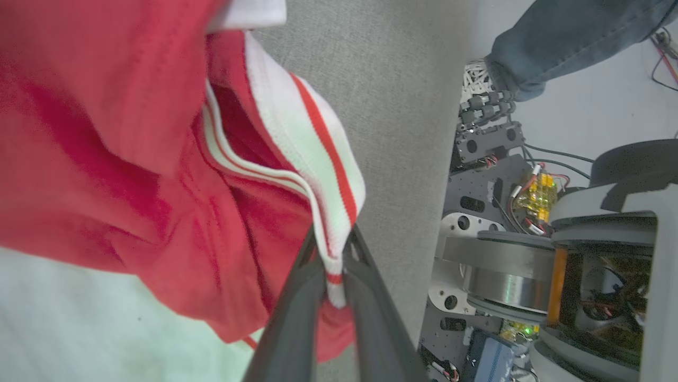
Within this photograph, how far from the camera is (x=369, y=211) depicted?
195 mm

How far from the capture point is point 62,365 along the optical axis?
124 mm

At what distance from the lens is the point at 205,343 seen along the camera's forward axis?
147 mm

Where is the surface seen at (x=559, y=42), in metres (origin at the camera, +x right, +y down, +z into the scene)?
(0.446, -0.286, 0.504)

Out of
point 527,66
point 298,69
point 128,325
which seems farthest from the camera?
point 527,66

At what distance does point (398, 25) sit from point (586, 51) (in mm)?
528

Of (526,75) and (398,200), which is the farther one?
(526,75)

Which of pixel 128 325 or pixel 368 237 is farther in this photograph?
pixel 368 237

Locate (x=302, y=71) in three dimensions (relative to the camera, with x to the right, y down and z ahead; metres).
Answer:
(-0.024, -0.077, 0.179)

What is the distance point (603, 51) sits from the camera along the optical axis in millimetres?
472

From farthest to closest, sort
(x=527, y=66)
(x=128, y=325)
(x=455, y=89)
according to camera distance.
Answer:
(x=527, y=66)
(x=455, y=89)
(x=128, y=325)

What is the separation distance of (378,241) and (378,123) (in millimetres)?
89

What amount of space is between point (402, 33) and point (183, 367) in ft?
0.909

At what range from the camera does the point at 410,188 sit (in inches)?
8.22

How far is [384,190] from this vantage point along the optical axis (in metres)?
0.200

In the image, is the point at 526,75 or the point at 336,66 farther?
the point at 526,75

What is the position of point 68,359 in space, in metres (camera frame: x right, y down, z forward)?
(-0.139, 0.091, 0.125)

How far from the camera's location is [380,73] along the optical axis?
20.3 centimetres

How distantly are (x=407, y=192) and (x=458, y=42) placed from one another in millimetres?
151

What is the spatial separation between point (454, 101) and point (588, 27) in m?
0.477

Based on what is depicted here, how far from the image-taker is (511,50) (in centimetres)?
58.2

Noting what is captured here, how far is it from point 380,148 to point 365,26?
95mm

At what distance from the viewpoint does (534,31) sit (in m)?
0.533
